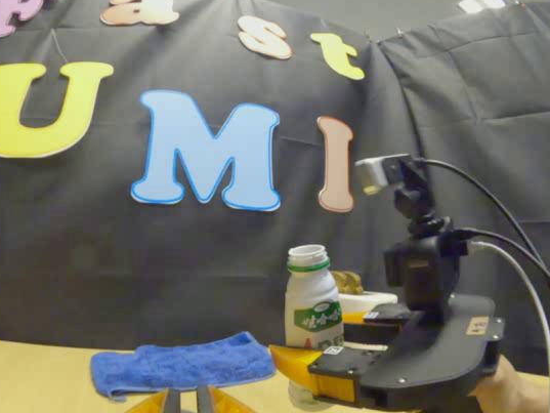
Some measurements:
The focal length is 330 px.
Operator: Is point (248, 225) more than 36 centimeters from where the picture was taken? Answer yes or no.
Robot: Yes
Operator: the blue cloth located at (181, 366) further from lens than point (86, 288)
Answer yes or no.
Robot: No
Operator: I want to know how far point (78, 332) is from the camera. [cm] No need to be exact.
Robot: It's about 58 centimeters away.
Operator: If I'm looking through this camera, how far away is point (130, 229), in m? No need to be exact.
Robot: I'd estimate 0.66 meters.
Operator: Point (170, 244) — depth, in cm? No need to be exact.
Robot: 69 centimeters.
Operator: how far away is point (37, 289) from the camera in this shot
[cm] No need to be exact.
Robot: Maybe 55 centimeters.
